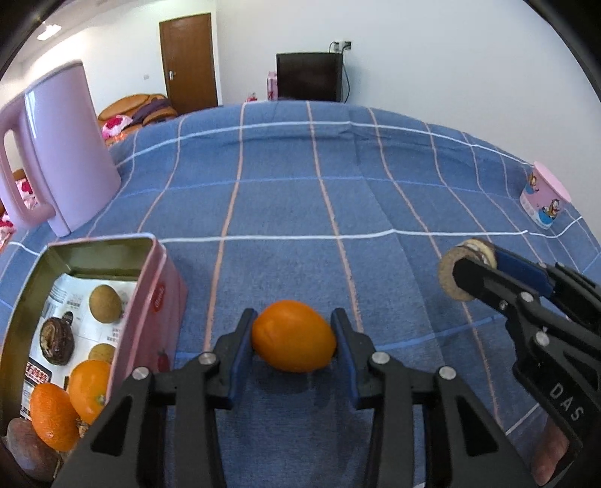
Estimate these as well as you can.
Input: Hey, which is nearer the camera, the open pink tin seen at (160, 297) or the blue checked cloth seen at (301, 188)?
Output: The open pink tin
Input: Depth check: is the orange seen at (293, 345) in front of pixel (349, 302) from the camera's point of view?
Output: Yep
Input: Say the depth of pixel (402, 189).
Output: 23 centimetres
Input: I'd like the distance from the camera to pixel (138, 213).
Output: 20 centimetres
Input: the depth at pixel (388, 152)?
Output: 26 centimetres
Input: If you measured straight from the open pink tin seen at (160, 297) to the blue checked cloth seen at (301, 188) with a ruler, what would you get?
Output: 17 centimetres
